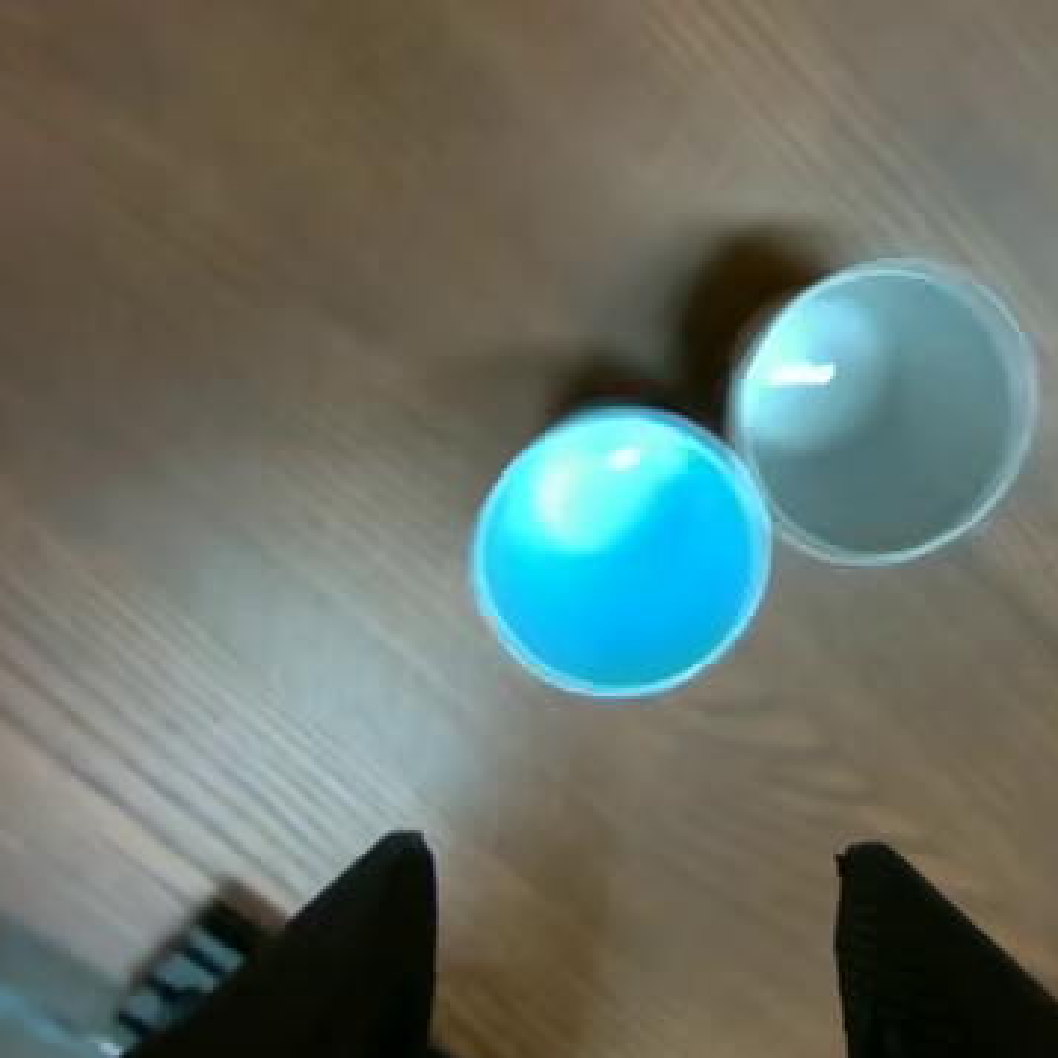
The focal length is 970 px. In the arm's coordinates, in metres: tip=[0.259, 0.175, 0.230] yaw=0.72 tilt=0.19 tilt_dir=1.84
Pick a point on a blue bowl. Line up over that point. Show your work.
Blue bowl: pixel (623, 529)
Where the gripper would land: (589, 485)
Offset right in the picture: about 0.010 m
Offset up in the picture: about -0.014 m
Picture right, in the arm's axes = (cos(yaw), sin(yaw)) = (cos(0.72), sin(0.72)) = (0.752, 0.659)
Picture up, in the arm's axes = (-sin(yaw), cos(yaw)) = (-0.659, 0.752)
Move = offset right * picture right + offset up * picture up = 0.010 * (0.752, 0.659) + (-0.014) * (-0.659, 0.752) = (0.017, -0.004) m
Target = tip + move = (0.259, 0.175) + (0.017, -0.004) = (0.276, 0.171) m
Length of the move = sqrt(0.017^2 + (-0.004)^2) = 0.017 m
Lined up before the move (within 0.02 m)? 0.017 < 0.02, so yes
